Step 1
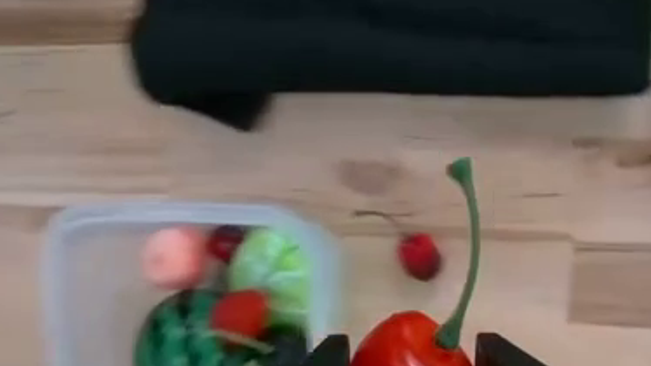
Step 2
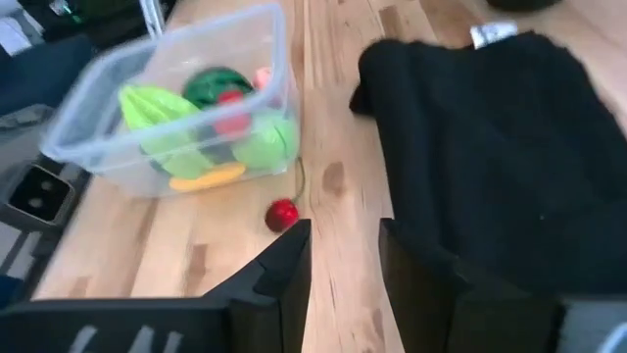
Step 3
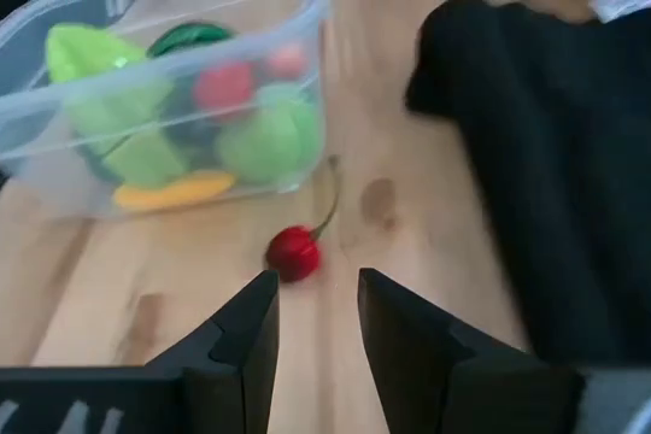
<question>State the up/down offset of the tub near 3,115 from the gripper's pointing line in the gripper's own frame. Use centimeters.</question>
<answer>up by 4</answer>
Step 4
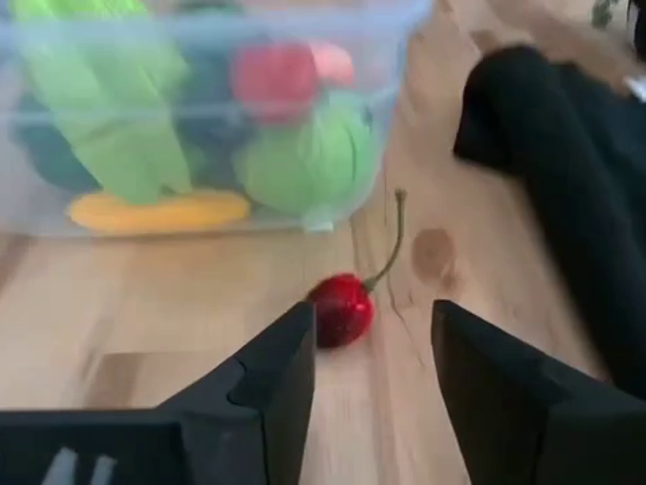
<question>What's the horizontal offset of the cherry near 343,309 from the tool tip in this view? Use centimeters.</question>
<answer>left by 1</answer>
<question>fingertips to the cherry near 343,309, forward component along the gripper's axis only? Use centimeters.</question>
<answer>2</answer>
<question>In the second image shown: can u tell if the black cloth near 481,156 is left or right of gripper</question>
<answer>right</answer>
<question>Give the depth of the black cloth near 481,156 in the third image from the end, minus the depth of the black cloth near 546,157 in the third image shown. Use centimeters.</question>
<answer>5</answer>
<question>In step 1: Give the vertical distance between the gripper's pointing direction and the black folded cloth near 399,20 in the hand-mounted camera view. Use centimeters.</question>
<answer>up by 7</answer>
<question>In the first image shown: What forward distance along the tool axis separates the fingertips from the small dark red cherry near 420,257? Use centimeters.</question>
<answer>16</answer>
